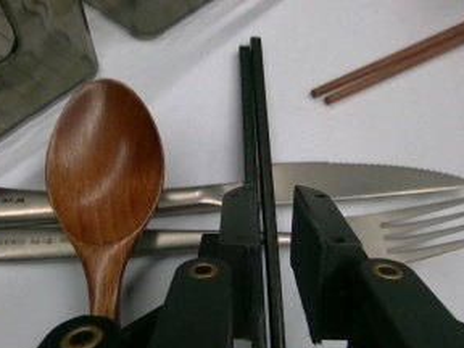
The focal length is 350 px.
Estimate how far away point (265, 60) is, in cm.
19.7
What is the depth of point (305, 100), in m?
0.186
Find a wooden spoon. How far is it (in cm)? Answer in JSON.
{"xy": [103, 157], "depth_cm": 13.4}
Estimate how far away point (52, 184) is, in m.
0.125
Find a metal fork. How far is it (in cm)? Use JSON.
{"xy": [392, 242], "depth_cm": 14.8}
